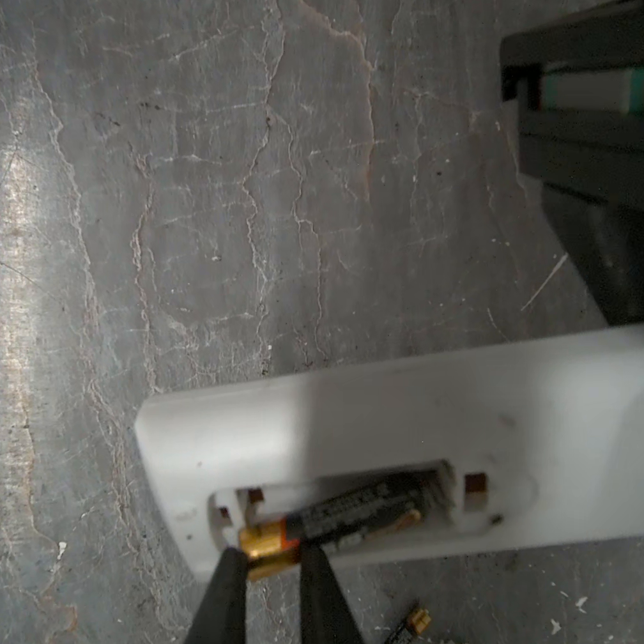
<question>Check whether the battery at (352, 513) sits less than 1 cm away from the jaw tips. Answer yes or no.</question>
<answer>No</answer>
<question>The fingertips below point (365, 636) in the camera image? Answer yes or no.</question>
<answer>No</answer>
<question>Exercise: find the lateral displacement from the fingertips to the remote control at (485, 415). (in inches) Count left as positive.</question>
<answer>-1.6</answer>
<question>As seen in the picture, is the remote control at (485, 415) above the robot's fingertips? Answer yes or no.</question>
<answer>Yes</answer>
